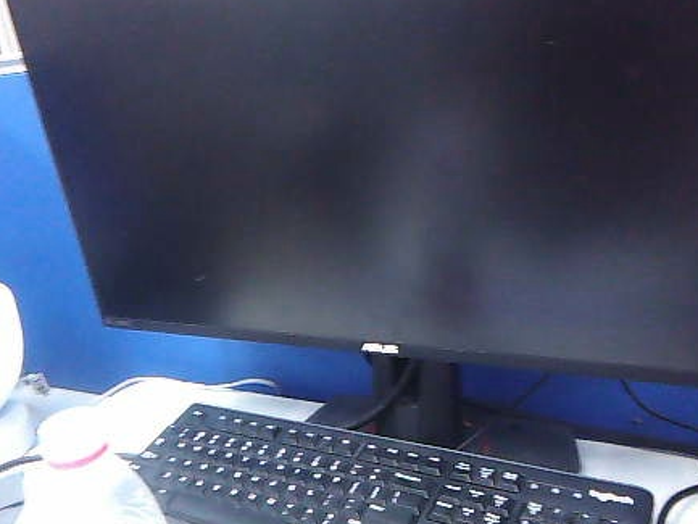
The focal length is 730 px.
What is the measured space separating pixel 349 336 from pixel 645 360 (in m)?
0.222

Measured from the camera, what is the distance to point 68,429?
0.347 m

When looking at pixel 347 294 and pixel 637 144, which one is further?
pixel 347 294

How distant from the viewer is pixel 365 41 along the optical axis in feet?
1.632

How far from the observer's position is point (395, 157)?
1.706 ft

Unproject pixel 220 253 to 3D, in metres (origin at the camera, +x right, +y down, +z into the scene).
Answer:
(-0.111, -0.007, 0.627)

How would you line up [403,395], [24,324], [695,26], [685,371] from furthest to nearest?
[24,324]
[403,395]
[685,371]
[695,26]

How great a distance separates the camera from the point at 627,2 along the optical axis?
425 millimetres

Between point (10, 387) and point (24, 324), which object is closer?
point (10, 387)

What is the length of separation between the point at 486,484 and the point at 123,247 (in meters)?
0.382

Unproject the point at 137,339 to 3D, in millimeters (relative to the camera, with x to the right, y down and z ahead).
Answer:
(-269, 98, 919)

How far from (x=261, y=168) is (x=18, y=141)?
46.8 cm

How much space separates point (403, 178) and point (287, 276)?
139mm

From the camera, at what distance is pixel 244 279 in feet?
2.052

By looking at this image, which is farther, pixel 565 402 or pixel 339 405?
pixel 339 405

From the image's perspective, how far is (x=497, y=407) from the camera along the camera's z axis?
2.368ft

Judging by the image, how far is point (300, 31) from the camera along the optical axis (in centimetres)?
51.5

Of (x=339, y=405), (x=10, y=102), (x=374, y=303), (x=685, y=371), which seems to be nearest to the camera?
(x=685, y=371)

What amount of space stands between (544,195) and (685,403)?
286 millimetres

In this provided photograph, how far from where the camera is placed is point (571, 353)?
1.708 ft

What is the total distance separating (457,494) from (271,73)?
35.1 centimetres

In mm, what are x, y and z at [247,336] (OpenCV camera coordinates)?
(-91, 67, 652)

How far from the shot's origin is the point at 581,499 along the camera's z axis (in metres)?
0.553
